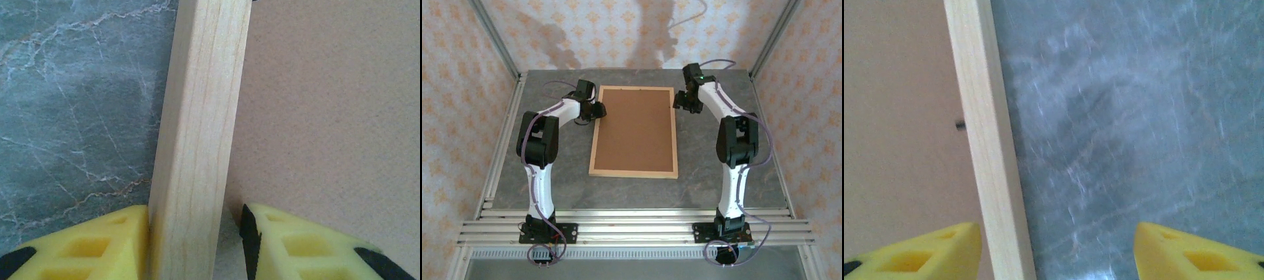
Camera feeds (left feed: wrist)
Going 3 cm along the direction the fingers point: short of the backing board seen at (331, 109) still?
yes
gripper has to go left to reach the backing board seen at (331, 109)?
no
